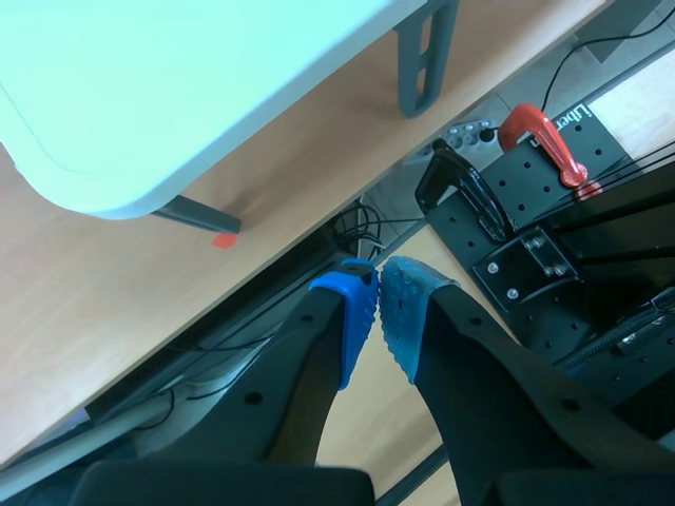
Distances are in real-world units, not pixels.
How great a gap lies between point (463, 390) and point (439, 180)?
1.247 feet

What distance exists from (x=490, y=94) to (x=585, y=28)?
32.19 inches

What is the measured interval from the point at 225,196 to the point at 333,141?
13.3 centimetres

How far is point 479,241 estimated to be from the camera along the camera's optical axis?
0.405m

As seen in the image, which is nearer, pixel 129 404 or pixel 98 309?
pixel 98 309

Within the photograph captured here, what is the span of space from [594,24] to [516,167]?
87.1 centimetres

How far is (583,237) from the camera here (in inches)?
11.70

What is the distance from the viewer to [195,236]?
0.457m

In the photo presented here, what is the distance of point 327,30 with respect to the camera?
22.9 centimetres

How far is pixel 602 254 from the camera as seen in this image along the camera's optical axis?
0.288 metres

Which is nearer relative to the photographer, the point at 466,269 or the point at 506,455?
the point at 506,455

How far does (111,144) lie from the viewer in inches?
9.68

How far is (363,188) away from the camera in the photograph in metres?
0.443

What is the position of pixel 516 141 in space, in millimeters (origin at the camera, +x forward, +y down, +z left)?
(436, -126, -185)

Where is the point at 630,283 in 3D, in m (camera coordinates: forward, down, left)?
(0.322, 0.017, -0.227)

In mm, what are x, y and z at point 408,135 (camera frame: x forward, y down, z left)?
(436, -133, -71)

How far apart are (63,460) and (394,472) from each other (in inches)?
29.77

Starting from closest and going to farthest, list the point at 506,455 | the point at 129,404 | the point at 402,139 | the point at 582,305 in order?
the point at 506,455 → the point at 582,305 → the point at 402,139 → the point at 129,404

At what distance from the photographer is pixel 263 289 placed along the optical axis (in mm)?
609

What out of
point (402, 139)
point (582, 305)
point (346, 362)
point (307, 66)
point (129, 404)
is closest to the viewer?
point (346, 362)

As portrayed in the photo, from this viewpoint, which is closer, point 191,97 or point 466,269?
point 191,97

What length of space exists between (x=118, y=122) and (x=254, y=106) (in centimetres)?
8.6

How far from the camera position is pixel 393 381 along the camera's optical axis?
1.365ft
